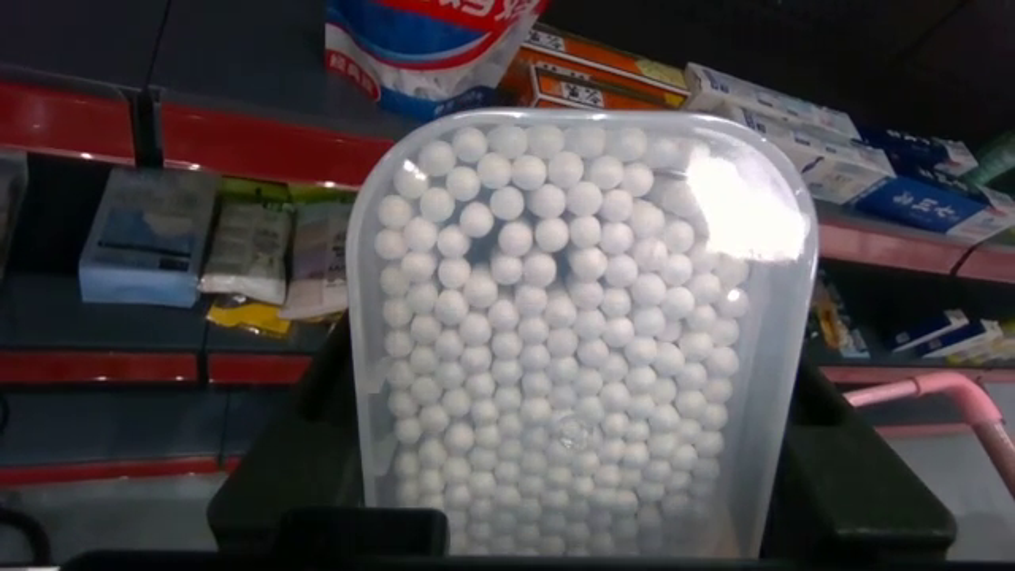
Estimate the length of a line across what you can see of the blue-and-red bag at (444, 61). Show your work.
True span ≈ 13.3 cm
Edge pixels: (325, 61), (511, 61)
Span in the image = 511 − 325 = 186 px
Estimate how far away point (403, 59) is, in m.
0.346
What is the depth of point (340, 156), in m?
0.362
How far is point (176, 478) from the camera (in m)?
0.992
